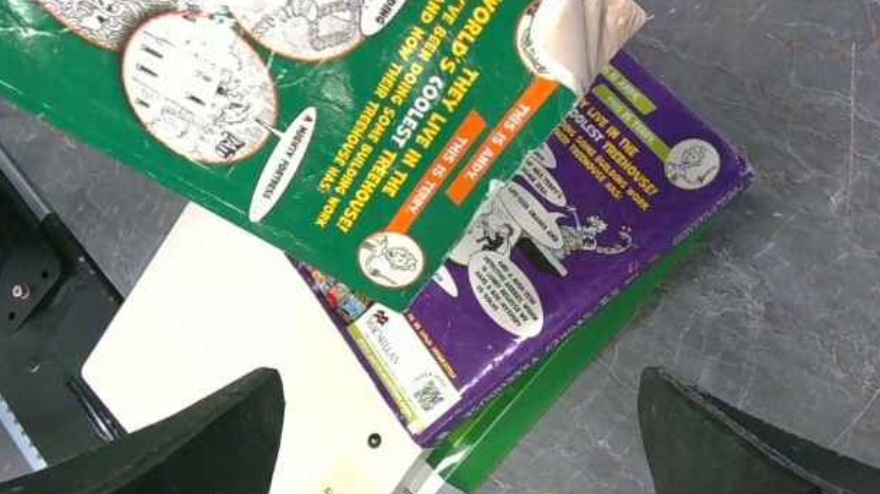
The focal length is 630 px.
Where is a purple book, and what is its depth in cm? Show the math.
Location: (633, 172)
Edges: (362, 359), (709, 127)
Apparent size = sqrt((709 - 362)^2 + (359 - 127)^2) = 417 px
Physical size ≈ 19.6 cm
Distance from the camera = focal length * physical size / apparent size = 630 * 19.6 / 417 = 29.6 cm
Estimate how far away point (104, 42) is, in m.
0.17
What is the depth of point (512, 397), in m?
0.33
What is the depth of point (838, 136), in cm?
30.9
